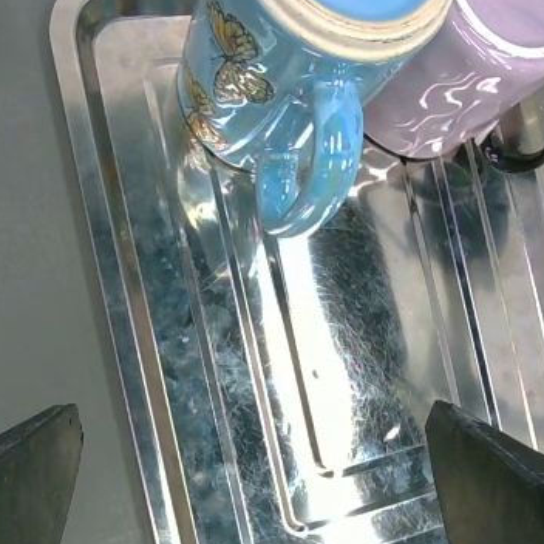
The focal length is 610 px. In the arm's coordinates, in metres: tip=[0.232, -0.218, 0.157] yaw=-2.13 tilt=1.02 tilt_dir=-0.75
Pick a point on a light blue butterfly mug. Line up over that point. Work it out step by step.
Light blue butterfly mug: pixel (289, 48)
Where the gripper would land: (167, 419)
Error right in the picture ≈ 0.024 m
Error up in the picture ≈ 0.124 m
Picture right, in the arm's axes = (cos(yaw), sin(yaw)) = (cos(-2.13), sin(-2.13)) = (-0.531, -0.848)
Picture up, in the arm's axes = (-sin(yaw), cos(yaw)) = (0.848, -0.531)
Move = error right × picture right + error up × picture up = 0.024 × (-0.531, -0.848) + 0.124 × (0.848, -0.531) = (0.092, -0.086) m
Goal = tip + move = (0.232, -0.218) + (0.092, -0.086) = (0.324, -0.304) m
Distance to move = √(0.092² + (-0.086)²) = 0.126 m
Lined up already (within 0.02 m)? 0.126 ≥ 0.02, so no
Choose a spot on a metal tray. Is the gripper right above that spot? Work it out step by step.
Metal tray: pixel (286, 365)
Where the gripper would land: (167, 419)
Error right in the picture ≈ 0.059 m
Error up in the picture ≈ 0.026 m
Picture right, in the arm's axes = (cos(yaw), sin(yaw)) = (cos(-2.13), sin(-2.13)) = (-0.531, -0.848)
Picture up, in the arm's axes = (-sin(yaw), cos(yaw)) = (0.848, -0.531)
Move = error right × picture right + error up × picture up = 0.059 × (-0.531, -0.848) + 0.026 × (0.848, -0.531) = (-0.009, -0.064) m
Goal = tip + move = (0.232, -0.218) + (-0.009, -0.064) = (0.223, -0.282) m
Distance to move = √((-0.009)² + (-0.064)²) = 0.065 m
Lined up (within 0.02 m)? 0.065 ≥ 0.02, so no
